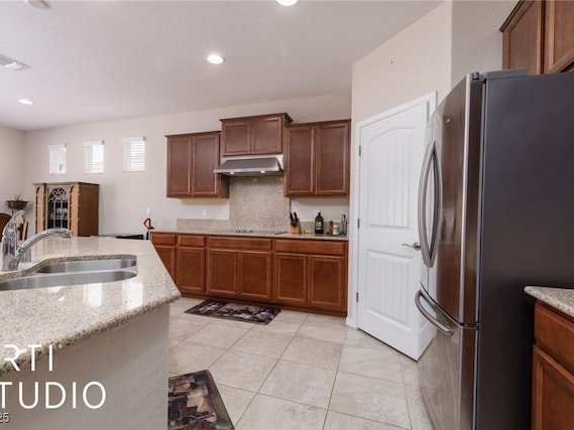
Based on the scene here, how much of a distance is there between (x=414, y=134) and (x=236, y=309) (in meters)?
2.58

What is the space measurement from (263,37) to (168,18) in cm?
79

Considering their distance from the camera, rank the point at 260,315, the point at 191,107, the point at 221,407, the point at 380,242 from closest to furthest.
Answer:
the point at 221,407 < the point at 380,242 < the point at 260,315 < the point at 191,107

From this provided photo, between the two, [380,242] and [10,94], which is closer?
[380,242]

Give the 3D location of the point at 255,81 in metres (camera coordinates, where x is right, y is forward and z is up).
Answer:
(-0.38, 3.34, 1.60)

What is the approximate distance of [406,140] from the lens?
7.71ft

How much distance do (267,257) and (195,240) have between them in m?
1.04

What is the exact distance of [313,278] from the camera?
3.13m

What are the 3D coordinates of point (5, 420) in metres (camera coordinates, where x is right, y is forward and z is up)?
(-0.56, 0.54, -0.41)

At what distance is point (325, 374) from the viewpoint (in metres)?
2.03

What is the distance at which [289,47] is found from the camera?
2.68 meters

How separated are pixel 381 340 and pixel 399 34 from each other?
2675 millimetres

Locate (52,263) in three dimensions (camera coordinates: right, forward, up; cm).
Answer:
(-128, 148, -26)

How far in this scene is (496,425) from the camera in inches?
46.5

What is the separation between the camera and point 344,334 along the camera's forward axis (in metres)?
2.71

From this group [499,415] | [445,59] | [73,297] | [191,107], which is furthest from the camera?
[191,107]

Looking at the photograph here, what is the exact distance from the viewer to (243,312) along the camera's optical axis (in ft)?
10.5

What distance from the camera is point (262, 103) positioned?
4.02 metres

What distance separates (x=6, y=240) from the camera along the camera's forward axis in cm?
119

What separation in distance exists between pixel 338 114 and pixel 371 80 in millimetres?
1024

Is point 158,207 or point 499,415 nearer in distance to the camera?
point 499,415

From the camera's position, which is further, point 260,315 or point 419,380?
point 260,315

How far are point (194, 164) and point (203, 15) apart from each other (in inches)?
80.1
